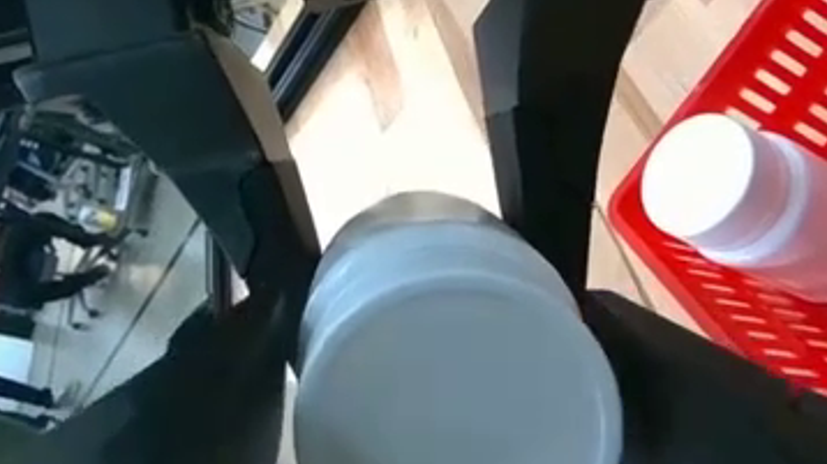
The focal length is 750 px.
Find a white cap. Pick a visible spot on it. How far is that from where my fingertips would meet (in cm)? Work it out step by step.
Where the fingertips would meet: pixel (436, 322), depth ≈ 11.0 cm
White cap: pixel (717, 174), depth ≈ 20.1 cm
Forward = object depth - fingertip depth = 20.1 - 11.0 = 9.1 cm
Right of the fingertips ≈ 8.4 cm
Down from the fingertips ≈ -2.4 cm
Distance = √(forward² + right² + down²) = √(9.1² + 8.4² + (-2.4)²) = 12.6 cm
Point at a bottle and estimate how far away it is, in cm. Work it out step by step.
Location: (772, 211)
Edge pixels: (745, 270), (796, 144)
Size in pixels = √((796 - 745)² + (270 - 144)²) = 136 px
Physical size ≈ 3.7 cm
Depth = focal length × physical size / size in pixels = 750 × 3.7 / 136 = 20.4 cm
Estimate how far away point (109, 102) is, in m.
0.119
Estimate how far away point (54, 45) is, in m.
0.116
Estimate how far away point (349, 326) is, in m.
0.076
